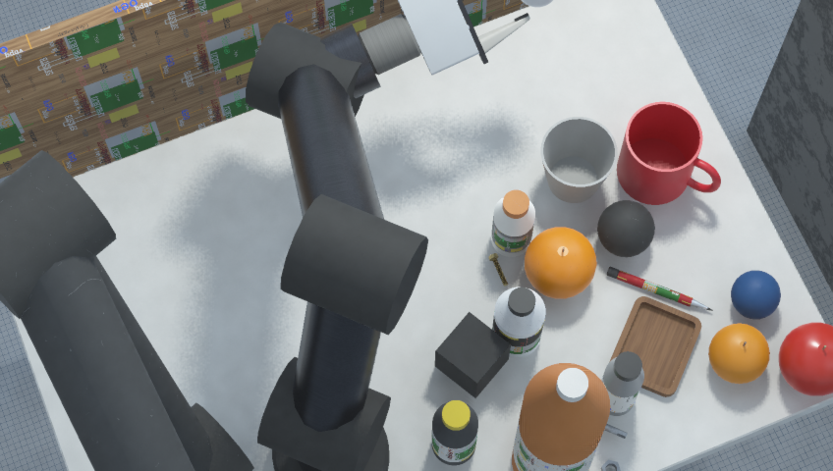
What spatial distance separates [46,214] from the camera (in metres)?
1.422

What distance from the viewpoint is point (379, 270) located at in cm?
160.9

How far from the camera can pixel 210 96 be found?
7.470 feet

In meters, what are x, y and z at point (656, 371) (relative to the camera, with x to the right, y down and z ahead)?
(0.276, 0.156, 2.035)

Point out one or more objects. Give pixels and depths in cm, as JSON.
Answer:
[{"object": "tray", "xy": [659, 342], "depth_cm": 204.8}, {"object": "cup", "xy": [578, 157], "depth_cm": 213.0}]

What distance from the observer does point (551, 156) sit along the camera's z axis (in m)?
2.103

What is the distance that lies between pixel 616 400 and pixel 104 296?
0.710 m

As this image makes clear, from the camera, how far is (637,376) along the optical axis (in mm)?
1906

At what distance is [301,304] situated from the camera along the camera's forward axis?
2.068 meters

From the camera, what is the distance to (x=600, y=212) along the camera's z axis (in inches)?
83.04

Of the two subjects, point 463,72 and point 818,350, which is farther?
point 463,72

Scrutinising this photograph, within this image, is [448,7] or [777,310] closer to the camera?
[448,7]

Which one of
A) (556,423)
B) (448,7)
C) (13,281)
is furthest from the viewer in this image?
(448,7)

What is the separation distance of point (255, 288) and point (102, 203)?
0.706 feet

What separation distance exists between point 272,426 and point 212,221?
0.377m

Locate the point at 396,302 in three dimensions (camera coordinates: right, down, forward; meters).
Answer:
(-0.018, 0.062, 1.628)

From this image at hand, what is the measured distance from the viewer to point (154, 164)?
2.132 m

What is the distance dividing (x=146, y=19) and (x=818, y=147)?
1161 mm
